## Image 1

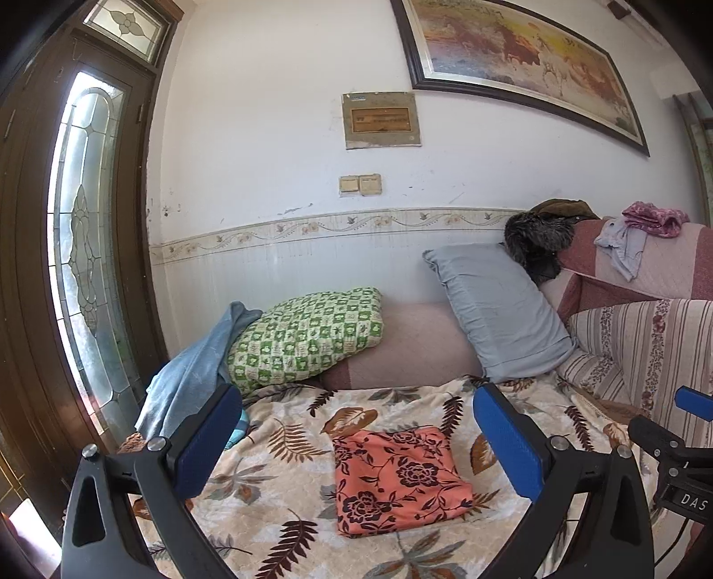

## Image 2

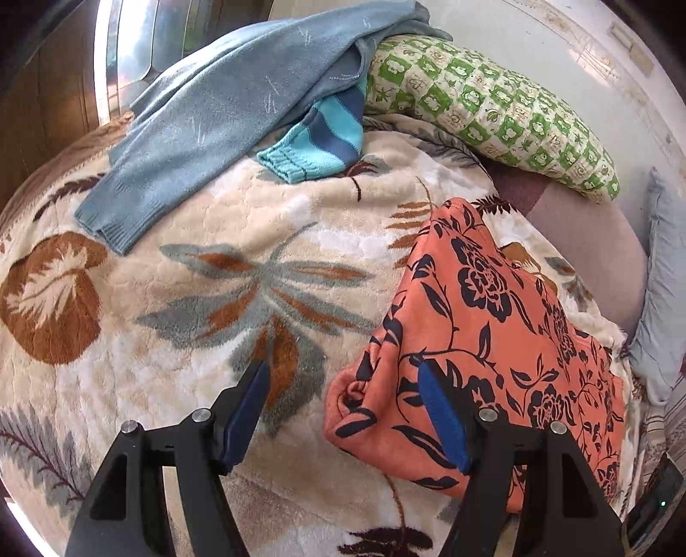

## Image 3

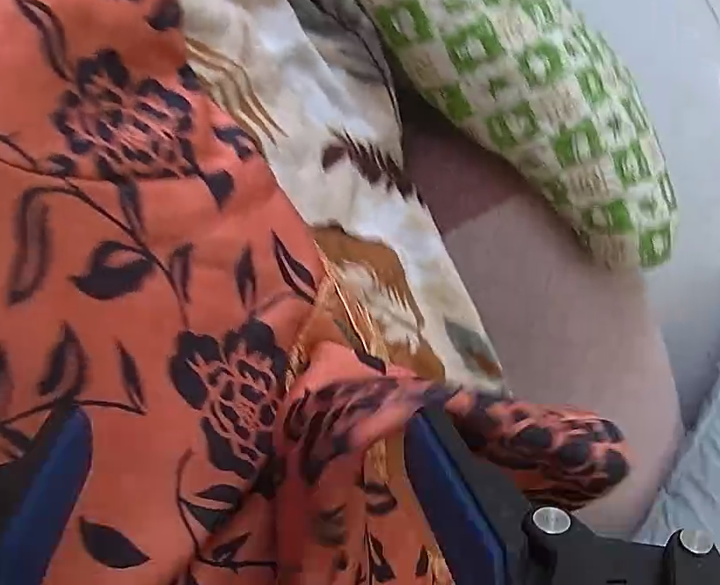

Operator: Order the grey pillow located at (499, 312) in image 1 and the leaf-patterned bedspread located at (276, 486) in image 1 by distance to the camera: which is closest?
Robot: The leaf-patterned bedspread
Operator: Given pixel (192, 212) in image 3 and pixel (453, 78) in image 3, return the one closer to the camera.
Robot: Pixel (192, 212) in image 3
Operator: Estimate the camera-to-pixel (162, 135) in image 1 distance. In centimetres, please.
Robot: 99.2 cm
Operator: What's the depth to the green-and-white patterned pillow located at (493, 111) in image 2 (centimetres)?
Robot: 26.9 cm
